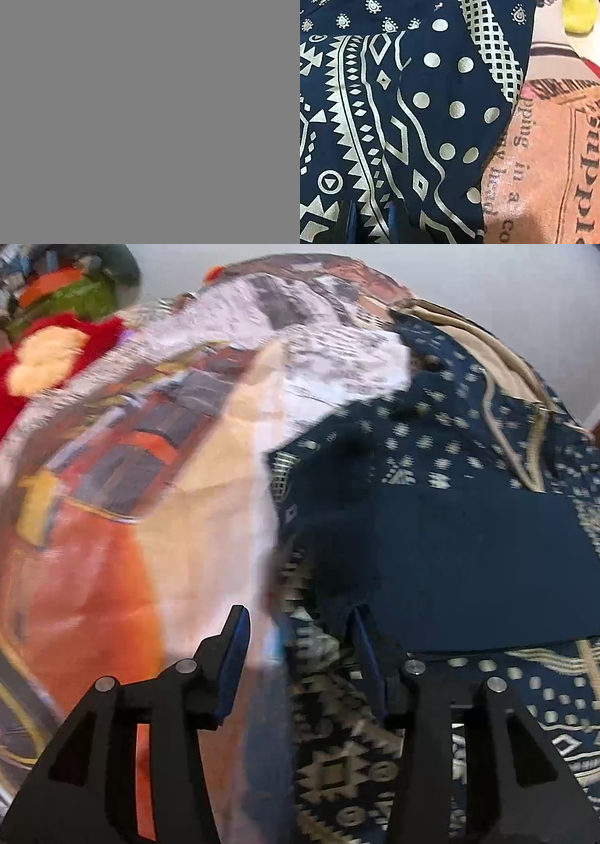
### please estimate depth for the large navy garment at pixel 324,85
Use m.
0.127

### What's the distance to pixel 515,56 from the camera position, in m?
0.130

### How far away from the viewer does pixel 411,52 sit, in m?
0.128

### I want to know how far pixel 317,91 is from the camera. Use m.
0.126

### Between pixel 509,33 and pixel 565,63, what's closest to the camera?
pixel 509,33

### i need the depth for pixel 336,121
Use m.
0.119

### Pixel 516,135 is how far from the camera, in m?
0.134

